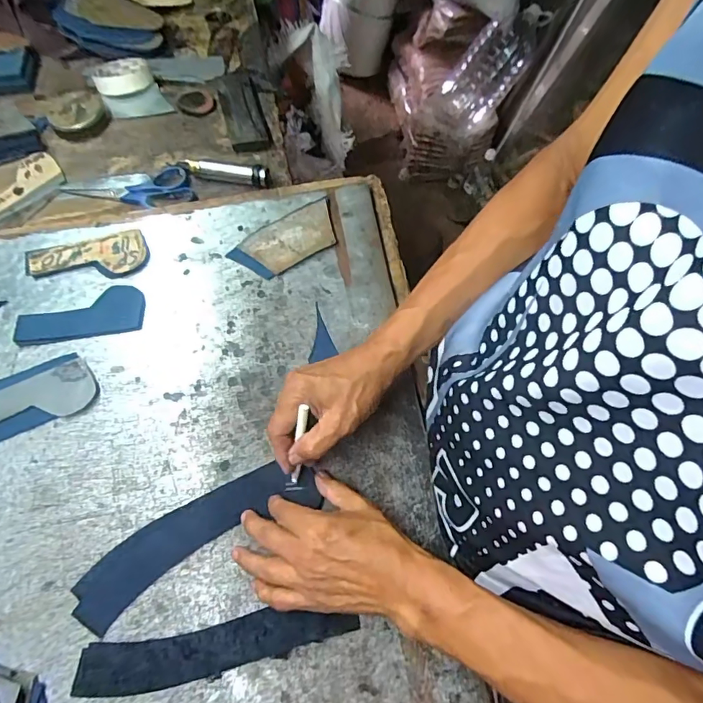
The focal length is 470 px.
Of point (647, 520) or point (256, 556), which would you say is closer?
point (647, 520)

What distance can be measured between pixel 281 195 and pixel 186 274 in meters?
0.152

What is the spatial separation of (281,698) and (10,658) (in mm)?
224

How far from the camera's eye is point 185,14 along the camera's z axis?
816 mm

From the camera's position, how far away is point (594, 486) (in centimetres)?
24.5

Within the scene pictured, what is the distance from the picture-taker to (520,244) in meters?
0.383

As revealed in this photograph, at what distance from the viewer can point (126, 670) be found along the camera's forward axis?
37.4cm

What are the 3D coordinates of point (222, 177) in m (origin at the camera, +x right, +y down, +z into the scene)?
(-0.171, -0.231, 0.616)

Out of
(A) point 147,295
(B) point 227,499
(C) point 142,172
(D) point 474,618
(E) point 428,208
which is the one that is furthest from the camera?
(E) point 428,208

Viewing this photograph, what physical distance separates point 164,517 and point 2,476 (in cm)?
16.5

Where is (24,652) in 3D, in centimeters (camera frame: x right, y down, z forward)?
(-26.7, 24.6, 38.1)

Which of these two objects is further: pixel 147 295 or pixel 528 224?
pixel 147 295

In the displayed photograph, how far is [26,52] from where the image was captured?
710mm

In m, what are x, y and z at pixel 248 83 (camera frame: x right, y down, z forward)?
(-0.158, -0.411, 0.712)

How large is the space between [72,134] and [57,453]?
466mm

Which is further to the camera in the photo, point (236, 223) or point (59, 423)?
point (236, 223)

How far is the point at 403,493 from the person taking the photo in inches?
17.21

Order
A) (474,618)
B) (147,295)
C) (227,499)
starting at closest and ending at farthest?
(474,618) → (227,499) → (147,295)

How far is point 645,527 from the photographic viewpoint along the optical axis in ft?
0.731

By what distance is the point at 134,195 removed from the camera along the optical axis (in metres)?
0.610

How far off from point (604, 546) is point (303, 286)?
1.265 ft

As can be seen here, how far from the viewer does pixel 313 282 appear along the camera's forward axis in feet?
1.742

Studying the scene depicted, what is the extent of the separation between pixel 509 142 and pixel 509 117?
0.082 meters
